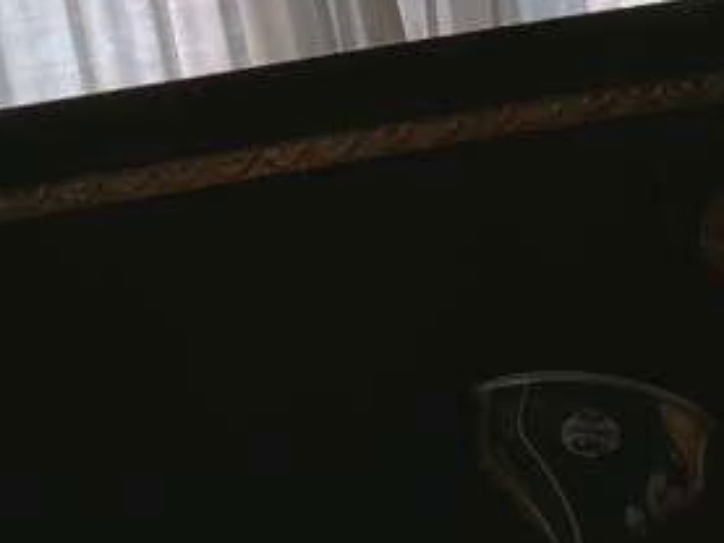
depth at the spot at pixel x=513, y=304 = 17.0in
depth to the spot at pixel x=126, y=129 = 17.0in
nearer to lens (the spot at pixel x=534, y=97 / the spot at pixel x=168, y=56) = the spot at pixel x=534, y=97
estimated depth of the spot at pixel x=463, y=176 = 16.7in
